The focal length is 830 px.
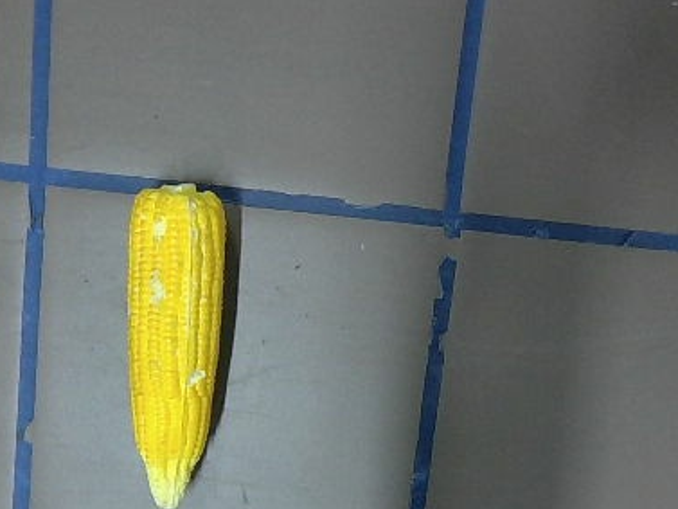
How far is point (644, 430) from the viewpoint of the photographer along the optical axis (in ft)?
1.60

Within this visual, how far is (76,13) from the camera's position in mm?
480

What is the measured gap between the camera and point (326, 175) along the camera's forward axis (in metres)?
0.48

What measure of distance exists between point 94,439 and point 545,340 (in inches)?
10.95

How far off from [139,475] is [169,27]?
0.865 feet

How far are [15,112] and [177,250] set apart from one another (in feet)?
0.43

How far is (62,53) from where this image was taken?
1.581 ft

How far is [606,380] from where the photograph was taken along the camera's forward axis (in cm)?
48.7

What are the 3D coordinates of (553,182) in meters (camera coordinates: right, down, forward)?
(0.123, -0.041, 0.479)

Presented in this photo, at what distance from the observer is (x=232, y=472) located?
500mm

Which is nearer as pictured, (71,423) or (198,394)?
(198,394)

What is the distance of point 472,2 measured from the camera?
1.552ft

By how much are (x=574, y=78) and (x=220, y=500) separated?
0.32m

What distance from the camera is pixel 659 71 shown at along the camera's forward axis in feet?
1.55

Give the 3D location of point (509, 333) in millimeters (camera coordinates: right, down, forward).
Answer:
(101, 47, 487)

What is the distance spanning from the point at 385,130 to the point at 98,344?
8.32 inches

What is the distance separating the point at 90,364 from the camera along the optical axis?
1.635ft

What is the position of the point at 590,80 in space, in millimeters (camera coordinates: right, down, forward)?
(142, -98, 474)

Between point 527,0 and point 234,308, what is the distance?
0.24 meters
